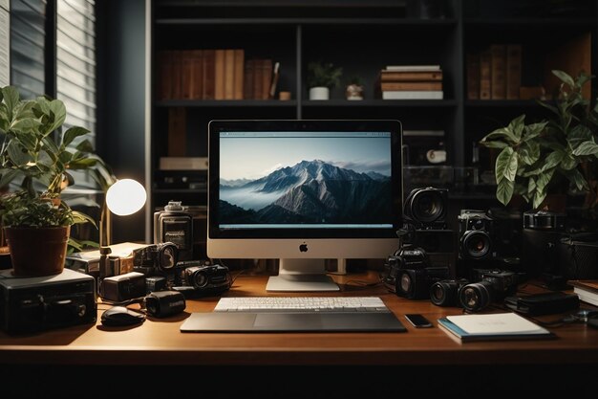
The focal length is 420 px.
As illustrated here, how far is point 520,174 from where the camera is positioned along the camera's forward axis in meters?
1.67

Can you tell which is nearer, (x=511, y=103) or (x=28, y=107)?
(x=28, y=107)

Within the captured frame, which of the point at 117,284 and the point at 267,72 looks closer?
the point at 117,284

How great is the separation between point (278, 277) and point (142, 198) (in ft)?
1.89

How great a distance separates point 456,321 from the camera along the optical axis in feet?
3.10

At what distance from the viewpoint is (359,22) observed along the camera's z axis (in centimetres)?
244

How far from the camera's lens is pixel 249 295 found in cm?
126

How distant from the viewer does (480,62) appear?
8.18 feet

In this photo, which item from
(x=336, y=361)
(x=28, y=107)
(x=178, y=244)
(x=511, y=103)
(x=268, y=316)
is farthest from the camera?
(x=511, y=103)

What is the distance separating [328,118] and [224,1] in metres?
0.92

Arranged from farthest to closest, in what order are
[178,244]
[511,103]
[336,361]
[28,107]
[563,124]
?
[511,103] → [563,124] → [178,244] → [28,107] → [336,361]

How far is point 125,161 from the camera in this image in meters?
2.69

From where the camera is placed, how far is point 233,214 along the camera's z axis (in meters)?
1.38

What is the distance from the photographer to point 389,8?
2.50m

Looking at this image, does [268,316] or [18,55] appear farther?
[18,55]

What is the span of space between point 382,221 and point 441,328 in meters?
0.50

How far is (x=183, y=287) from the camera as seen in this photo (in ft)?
4.10

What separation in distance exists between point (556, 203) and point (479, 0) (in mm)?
1570

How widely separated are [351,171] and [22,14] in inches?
66.4

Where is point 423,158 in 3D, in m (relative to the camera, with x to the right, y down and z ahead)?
(0.76, -0.25, 2.54)

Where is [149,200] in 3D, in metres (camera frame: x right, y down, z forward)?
(-0.87, 0.01, 2.43)

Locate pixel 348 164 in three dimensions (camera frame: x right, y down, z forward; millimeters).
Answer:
(164, -118, 1397)

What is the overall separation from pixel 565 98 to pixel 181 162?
2044mm
